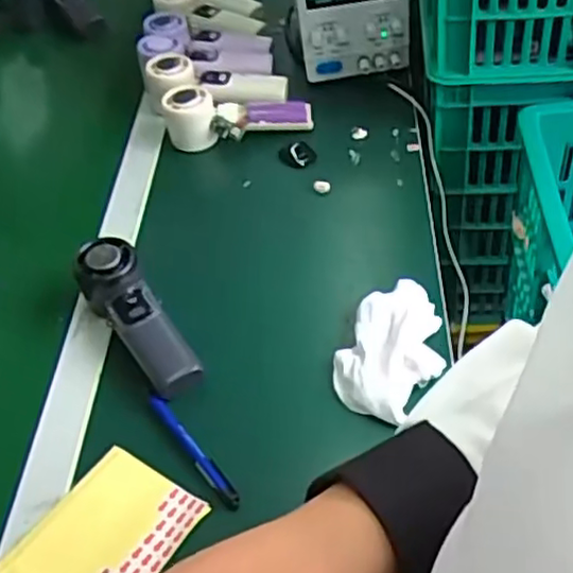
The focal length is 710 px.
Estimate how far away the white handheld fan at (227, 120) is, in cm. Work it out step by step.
Edge pixels: (167, 132), (310, 103)
Actual span ≈ 16.4 cm
Span in pixels = √((310 - 167)² + (132 - 103)²) = 146 px
Distance = focal length · actual span / span in pixels = 710 · 16.4 / 146 = 79.8 cm
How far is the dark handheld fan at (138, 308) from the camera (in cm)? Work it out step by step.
Edge pixels: (91, 241), (177, 391)
Actual span ≈ 15.1 cm
Span in pixels = √((177 - 91)² + (391 - 241)²) = 173 px
Distance = focal length · actual span / span in pixels = 710 · 15.1 / 173 = 62.0 cm
